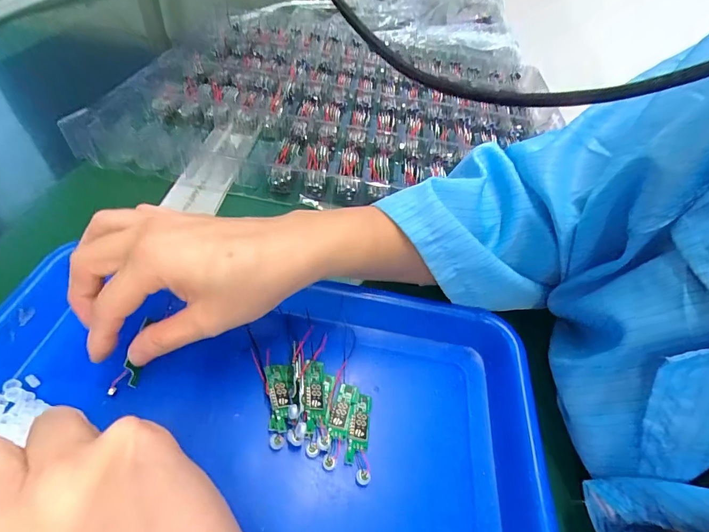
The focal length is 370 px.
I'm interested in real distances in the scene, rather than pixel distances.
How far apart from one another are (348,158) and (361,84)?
0.579 ft

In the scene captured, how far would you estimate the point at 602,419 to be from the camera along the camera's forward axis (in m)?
0.20

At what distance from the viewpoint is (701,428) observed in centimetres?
15.6

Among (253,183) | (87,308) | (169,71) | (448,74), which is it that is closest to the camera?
(87,308)

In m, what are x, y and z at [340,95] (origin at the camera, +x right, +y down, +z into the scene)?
(-0.019, -0.221, 0.493)

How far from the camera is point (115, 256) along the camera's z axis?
19.4 centimetres

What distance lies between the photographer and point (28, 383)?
0.22 metres

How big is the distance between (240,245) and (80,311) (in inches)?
3.94

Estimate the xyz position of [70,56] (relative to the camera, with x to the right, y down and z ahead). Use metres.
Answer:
(-0.640, -0.471, 0.850)

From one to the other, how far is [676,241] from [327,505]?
237 mm

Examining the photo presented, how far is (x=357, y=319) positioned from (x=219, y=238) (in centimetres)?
12.2

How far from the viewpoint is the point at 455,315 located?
0.882 feet

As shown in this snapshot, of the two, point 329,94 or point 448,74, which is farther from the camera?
point 448,74

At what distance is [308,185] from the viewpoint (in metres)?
0.36

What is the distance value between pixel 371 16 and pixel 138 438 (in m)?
0.70

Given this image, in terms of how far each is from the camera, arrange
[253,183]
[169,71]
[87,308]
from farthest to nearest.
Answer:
[169,71]
[253,183]
[87,308]

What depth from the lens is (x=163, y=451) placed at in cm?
13.3

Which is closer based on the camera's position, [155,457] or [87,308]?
[155,457]

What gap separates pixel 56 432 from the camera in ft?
0.46

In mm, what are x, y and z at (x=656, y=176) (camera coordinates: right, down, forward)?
(146, -43, 182)

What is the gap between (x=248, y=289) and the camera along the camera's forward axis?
0.19 meters

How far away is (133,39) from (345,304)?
95.8cm

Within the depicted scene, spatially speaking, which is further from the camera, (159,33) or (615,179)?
(159,33)
